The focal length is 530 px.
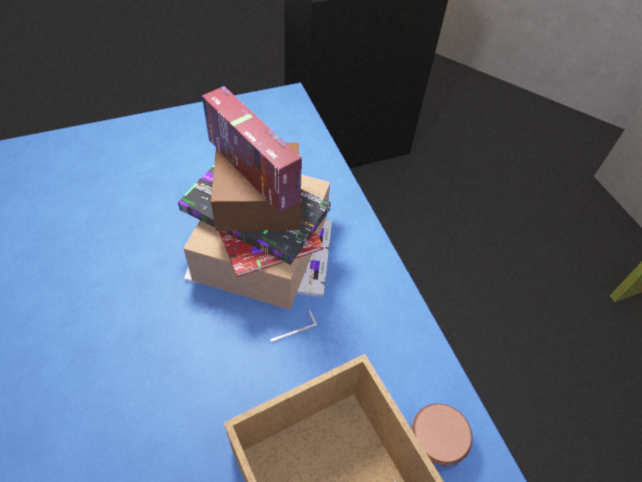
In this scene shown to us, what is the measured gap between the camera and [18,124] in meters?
2.42

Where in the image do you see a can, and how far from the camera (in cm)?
(442,435), 72.5 cm

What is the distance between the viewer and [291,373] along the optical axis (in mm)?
805

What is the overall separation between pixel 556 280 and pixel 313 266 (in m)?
1.47

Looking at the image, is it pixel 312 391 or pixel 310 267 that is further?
pixel 310 267

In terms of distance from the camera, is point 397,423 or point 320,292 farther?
point 320,292

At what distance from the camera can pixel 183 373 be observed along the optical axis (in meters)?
0.80

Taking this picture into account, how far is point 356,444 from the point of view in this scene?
743 mm

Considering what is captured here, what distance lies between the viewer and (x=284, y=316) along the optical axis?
2.830 feet

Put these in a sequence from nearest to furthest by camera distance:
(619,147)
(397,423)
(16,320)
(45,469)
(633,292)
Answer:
(397,423) → (45,469) → (16,320) → (633,292) → (619,147)

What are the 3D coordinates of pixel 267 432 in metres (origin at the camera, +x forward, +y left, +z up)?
(0.721, 0.074, -0.262)

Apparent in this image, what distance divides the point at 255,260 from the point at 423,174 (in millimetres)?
1696

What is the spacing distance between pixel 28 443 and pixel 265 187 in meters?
0.48

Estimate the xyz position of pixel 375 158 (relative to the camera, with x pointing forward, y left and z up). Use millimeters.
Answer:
(2361, -246, 372)

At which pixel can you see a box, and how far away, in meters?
(253, 149), 0.694 meters

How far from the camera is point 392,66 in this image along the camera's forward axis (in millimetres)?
1984

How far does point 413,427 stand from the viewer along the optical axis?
0.73 m

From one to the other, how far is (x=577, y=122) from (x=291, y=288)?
7.704 feet

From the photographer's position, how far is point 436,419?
73.8cm
